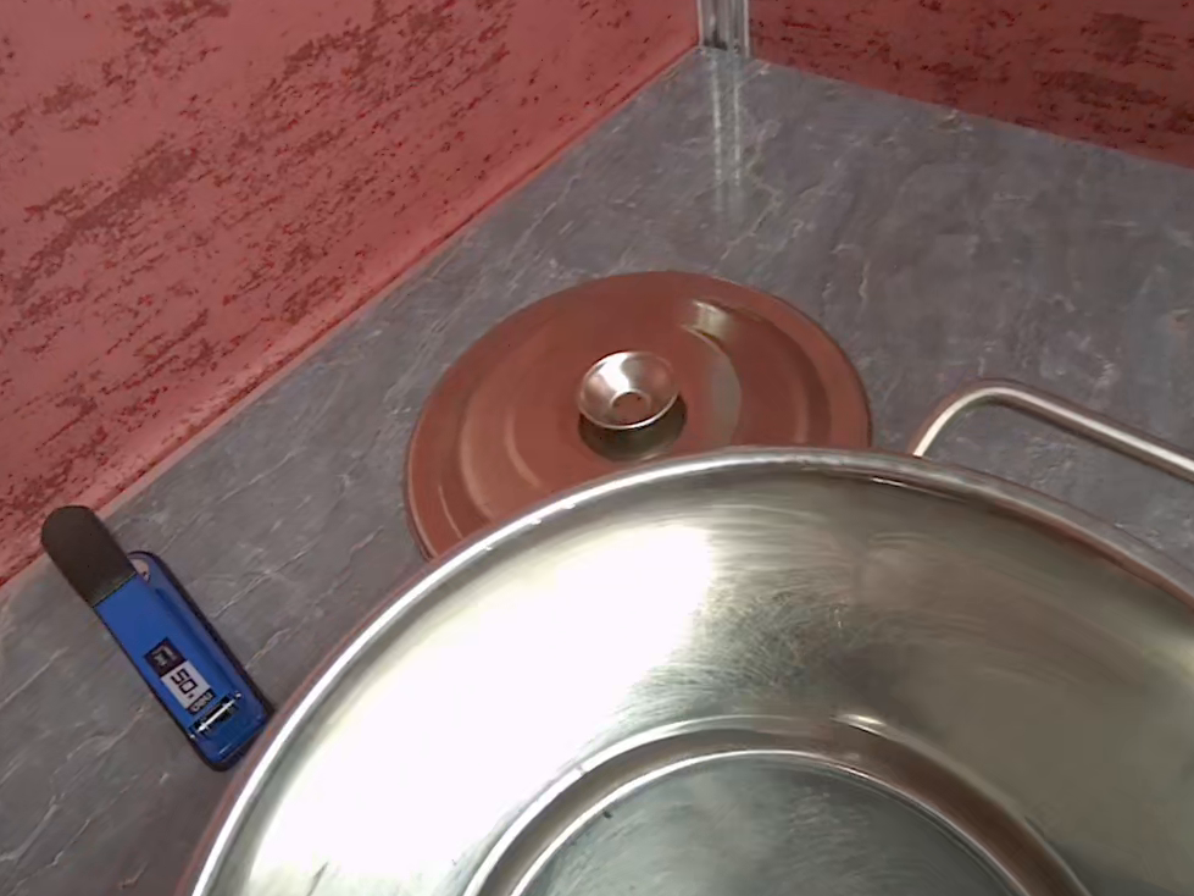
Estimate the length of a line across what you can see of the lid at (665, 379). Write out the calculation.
Physical size ≈ 25.8 cm
Edge pixels: (410, 444), (830, 338)
Apparent size = √((830 - 410)² + (444 - 338)²) = 433 px
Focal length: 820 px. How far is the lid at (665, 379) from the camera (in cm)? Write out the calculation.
Distance from the camera = focal length · physical size / apparent size = 820 · 25.8 / 433 = 48.9 cm
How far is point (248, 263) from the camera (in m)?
0.540
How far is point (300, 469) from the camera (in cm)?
49.9
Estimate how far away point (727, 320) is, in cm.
50.5
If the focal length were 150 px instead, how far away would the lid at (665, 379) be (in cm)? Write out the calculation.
Distance from the camera = focal length · physical size / apparent size = 150 · 25.8 / 433 = 8.9 cm
